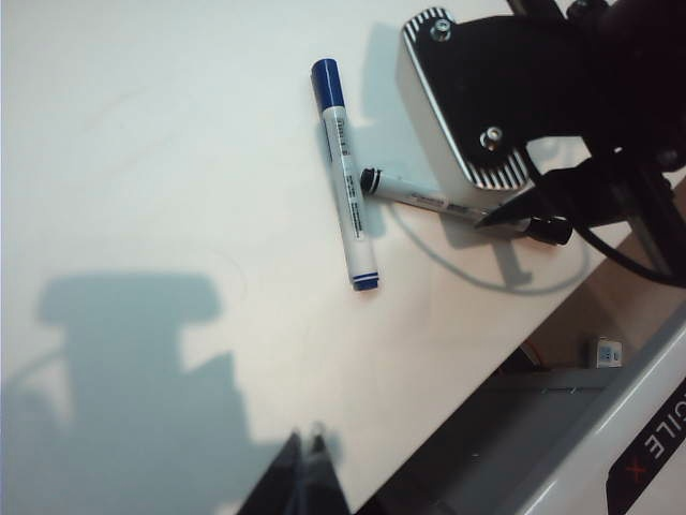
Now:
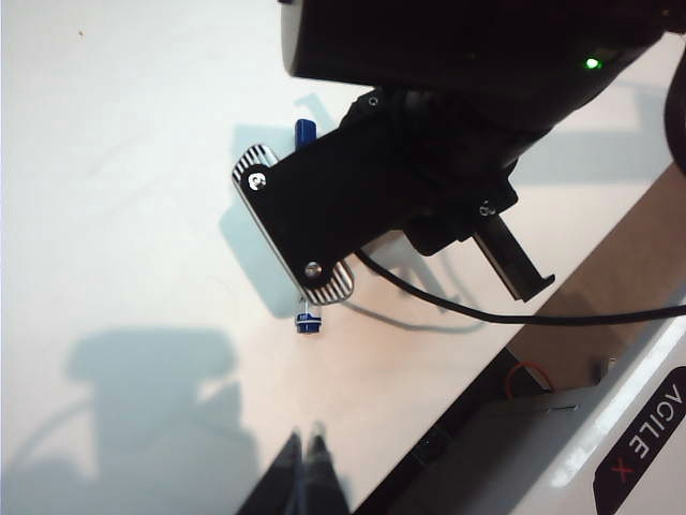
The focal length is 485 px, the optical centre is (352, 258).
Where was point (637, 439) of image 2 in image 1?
[653, 438]
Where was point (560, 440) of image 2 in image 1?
[575, 435]
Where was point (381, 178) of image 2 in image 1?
moved
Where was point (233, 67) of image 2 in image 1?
[250, 11]
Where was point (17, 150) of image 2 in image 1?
[5, 94]
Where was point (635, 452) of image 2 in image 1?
[650, 452]
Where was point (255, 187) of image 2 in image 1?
moved
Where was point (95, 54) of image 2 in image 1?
out of view
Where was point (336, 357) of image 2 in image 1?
[351, 342]
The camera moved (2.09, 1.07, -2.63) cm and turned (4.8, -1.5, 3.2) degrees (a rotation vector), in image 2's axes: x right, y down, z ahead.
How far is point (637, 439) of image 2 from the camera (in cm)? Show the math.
In image 1: (653, 438)
Lens distortion: small
With the camera's turn undone = (653, 438) rotated by (-4.8, 1.5, -3.2) degrees = (693, 471)
Disparity in x = 693 - 637 = 56 px
Pixels from centre = 693 - 352 = 341 px
Depth = (focal length * move right - pixels from centre * move ahead) / disparity = (485 * 2.09 - 341 * (-2.63)) / 56 = (1013.65 - (-896.83)) / 56 = 1910.48 / 56 = 34.1 cm
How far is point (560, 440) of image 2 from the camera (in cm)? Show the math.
In image 1: (575, 435)
Lens distortion: small
With the camera's turn undone = (575, 435) rotated by (-4.8, 1.5, -3.2) degrees = (610, 471)
Disparity in x = 610 - 560 = 50 px
Pixels from centre = 610 - 352 = 258 px
Depth = (focal length * move right - pixels from centre * move ahead) / disparity = (485 * 2.09 - 258 * (-2.63)) / 50 = (1013.65 - (-678.54)) / 50 = 1692.19 / 50 = 33.8 cm
